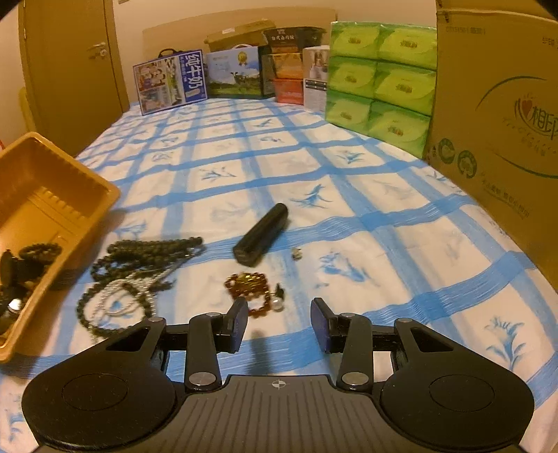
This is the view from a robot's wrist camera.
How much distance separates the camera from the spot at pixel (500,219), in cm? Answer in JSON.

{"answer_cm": 24.5}

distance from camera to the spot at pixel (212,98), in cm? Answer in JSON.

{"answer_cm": 91.2}

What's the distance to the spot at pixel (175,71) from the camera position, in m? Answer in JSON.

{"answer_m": 0.797}

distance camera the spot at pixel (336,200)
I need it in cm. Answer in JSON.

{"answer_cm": 30.2}

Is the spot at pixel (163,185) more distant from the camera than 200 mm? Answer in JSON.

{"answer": true}

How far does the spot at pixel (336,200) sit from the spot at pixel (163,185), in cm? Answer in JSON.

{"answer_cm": 25.4}

